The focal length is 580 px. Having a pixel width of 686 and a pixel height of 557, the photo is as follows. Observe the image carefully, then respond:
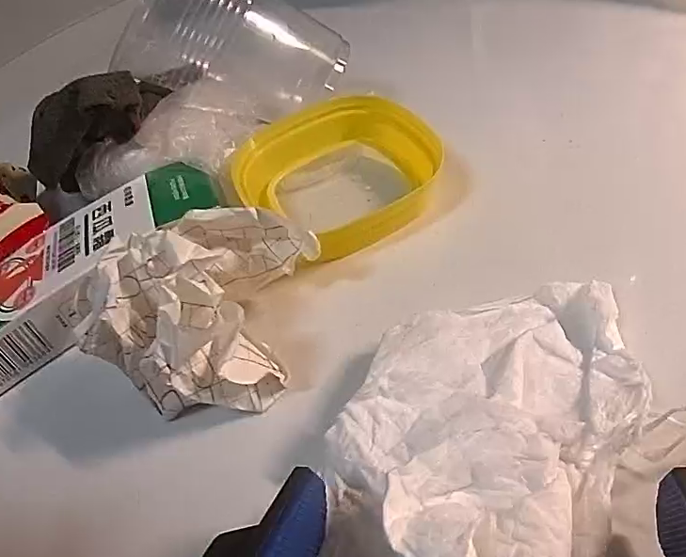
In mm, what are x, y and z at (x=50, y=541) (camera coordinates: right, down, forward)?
(-95, 74, 149)

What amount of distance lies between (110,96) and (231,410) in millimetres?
130

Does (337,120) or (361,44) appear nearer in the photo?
(337,120)

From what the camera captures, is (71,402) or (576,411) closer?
(576,411)

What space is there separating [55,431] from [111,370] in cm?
3.0

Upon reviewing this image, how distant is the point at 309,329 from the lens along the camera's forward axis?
0.590 feet

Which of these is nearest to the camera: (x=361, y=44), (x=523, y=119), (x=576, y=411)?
(x=576, y=411)

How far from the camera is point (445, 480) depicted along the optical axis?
4.29 inches

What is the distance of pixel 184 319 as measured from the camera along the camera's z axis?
0.15m

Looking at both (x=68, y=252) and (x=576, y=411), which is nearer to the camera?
(x=576, y=411)

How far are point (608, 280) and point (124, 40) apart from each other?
0.20 meters

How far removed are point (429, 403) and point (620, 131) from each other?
155mm

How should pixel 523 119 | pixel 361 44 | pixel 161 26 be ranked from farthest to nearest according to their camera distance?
1. pixel 361 44
2. pixel 523 119
3. pixel 161 26

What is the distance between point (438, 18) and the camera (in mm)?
355

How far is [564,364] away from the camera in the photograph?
145mm

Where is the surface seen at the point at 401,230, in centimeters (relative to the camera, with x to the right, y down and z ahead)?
(2.0, -1.7, 20.2)

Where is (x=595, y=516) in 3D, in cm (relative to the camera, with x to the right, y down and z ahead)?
(5.5, 5.4, 11.3)

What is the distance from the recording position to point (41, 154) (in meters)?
0.22

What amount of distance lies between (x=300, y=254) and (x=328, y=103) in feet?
0.27

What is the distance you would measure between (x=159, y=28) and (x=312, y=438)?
0.546 ft

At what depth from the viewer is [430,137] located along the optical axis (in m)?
0.21

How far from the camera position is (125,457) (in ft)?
0.54

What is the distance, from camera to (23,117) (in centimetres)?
46.8
